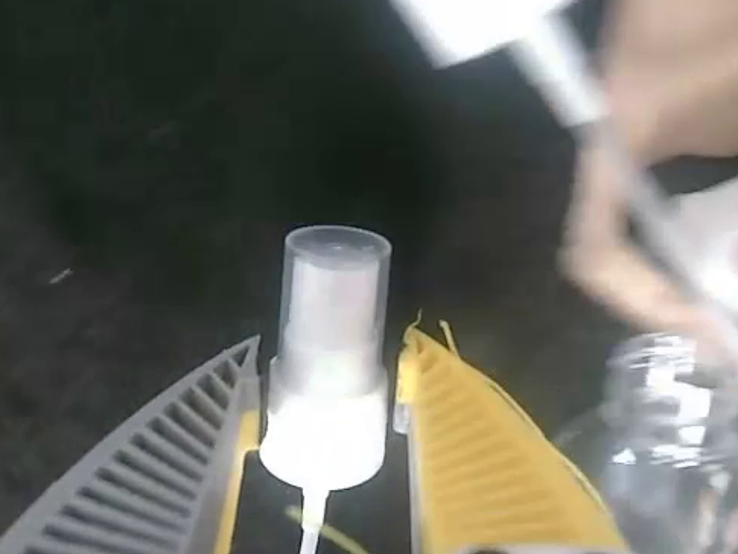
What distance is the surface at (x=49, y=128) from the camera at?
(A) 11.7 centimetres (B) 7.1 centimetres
A

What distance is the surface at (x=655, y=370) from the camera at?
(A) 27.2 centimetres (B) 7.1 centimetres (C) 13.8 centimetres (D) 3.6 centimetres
C

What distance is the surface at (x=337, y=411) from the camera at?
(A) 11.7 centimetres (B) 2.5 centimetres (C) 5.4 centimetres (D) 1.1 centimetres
A

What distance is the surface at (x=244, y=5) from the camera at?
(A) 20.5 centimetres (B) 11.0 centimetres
B

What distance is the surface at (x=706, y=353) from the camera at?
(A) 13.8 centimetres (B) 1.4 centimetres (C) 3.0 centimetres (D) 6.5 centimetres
A

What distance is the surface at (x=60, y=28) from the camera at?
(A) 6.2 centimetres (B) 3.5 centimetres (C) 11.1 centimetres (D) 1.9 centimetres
C

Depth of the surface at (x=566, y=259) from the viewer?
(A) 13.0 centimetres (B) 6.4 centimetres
A

